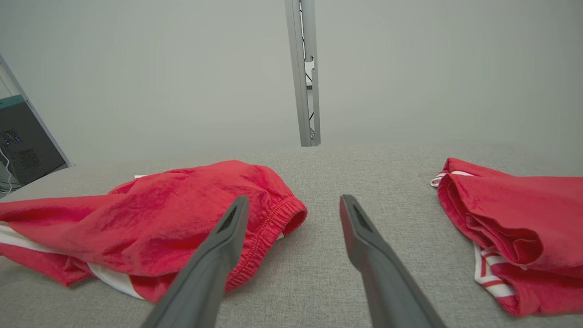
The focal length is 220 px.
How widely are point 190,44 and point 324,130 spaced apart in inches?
18.47

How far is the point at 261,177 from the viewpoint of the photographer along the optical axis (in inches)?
8.00

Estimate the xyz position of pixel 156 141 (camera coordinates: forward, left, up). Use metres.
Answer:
(0.816, 0.481, 0.082)

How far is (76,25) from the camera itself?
64.3cm

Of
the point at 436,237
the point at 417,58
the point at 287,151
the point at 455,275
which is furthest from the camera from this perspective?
the point at 417,58

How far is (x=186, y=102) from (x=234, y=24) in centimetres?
28.6

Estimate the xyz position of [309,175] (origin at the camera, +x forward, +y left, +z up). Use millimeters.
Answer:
(325, -30, -17)

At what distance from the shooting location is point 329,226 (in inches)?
9.08

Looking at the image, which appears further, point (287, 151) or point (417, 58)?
point (417, 58)

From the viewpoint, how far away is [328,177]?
316 mm

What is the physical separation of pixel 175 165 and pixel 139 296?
282 mm

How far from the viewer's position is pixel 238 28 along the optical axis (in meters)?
0.607

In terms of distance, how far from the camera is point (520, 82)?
1.836 ft

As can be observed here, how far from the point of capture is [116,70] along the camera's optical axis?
70.3 cm

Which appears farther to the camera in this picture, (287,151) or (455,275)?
(287,151)

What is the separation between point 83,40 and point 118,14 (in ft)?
0.529

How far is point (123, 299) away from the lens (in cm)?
19.1

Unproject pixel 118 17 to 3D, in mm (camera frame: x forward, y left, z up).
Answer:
(623, 489, 420)

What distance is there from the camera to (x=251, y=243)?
0.179 meters

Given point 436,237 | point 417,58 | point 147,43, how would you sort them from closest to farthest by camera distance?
point 436,237
point 417,58
point 147,43

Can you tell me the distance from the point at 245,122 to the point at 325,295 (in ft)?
2.091

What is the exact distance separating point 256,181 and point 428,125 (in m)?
0.653

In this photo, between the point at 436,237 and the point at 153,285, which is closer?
the point at 153,285
